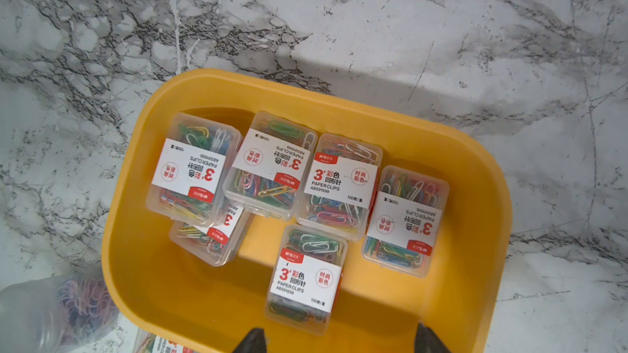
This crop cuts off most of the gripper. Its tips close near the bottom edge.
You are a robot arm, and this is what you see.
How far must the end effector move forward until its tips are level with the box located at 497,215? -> 2.9 inches.
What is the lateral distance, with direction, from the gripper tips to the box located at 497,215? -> Right by 3.7 inches.
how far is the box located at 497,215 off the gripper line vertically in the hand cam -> Up by 0.4 inches.
